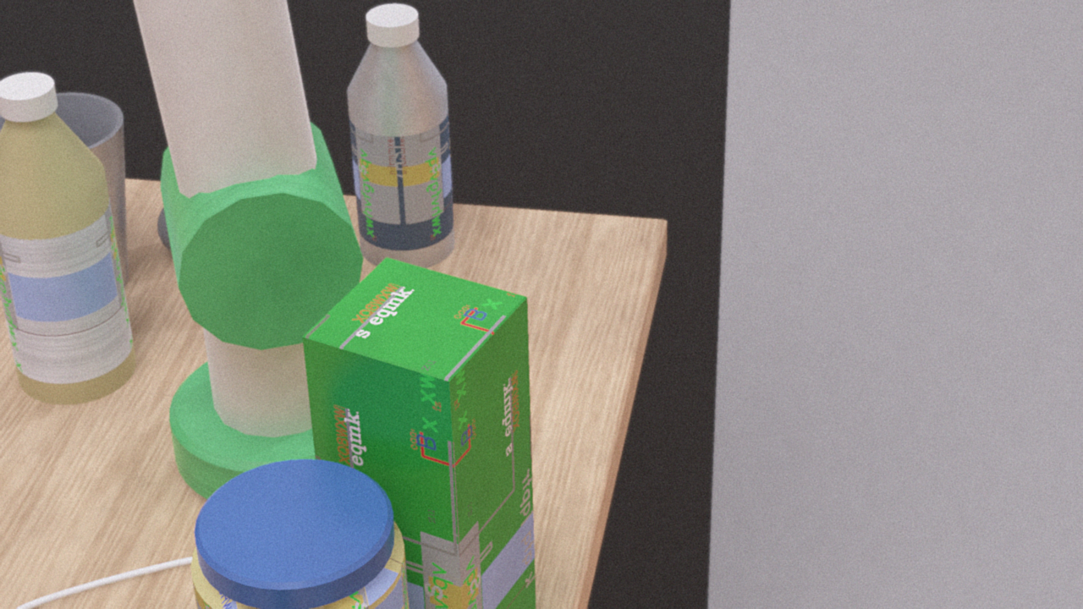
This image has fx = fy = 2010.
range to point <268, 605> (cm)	78.2
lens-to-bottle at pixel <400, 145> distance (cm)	118.2
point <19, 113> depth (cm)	104.2
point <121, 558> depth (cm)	101.9
